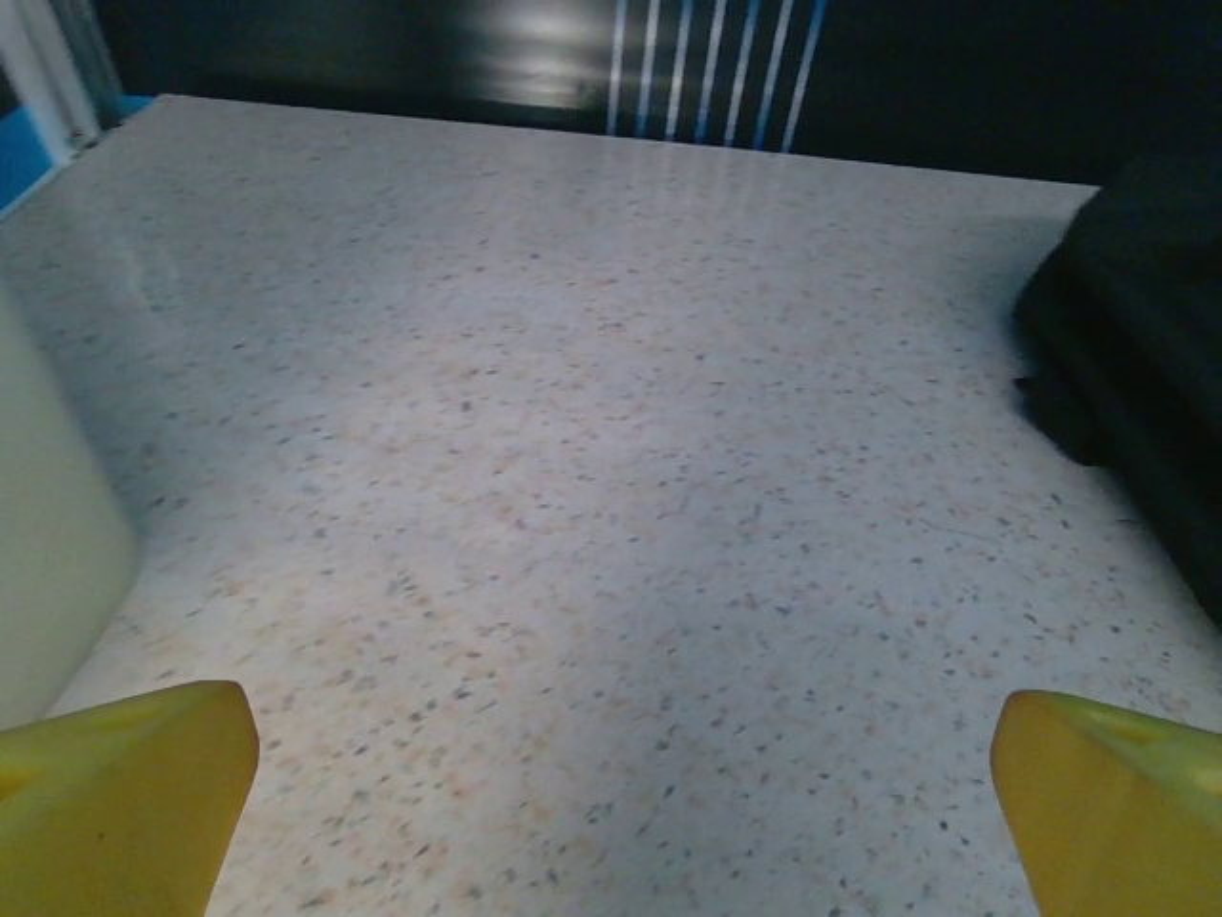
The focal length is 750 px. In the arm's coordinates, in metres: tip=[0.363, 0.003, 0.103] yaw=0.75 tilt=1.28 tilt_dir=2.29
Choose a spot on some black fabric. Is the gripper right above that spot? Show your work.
Black fabric: pixel (1117, 316)
Going straight down, the gripper lands: below the image
Offset right in the image: about 0.179 m
Offset up in the image: about 0.183 m
Image right, in the arm's axes = (cos(yaw), sin(yaw)) = (cos(0.75), sin(0.75)) = (0.732, 0.682)
Image up, in the arm's axes = (-sin(yaw), cos(yaw)) = (-0.682, 0.732)
Move = offset right * image right + offset up * image up = 0.179 * (0.732, 0.682) + 0.183 * (-0.682, 0.732) = (0.006, 0.256) m
Target = tip + move = (0.363, 0.003) + (0.006, 0.256) = (0.369, 0.259) m
Length of the move = sqrt(0.006^2 + 0.256^2) = 0.256 m
Lined up (within 0.02 m)? 0.256 >= 0.02, so no
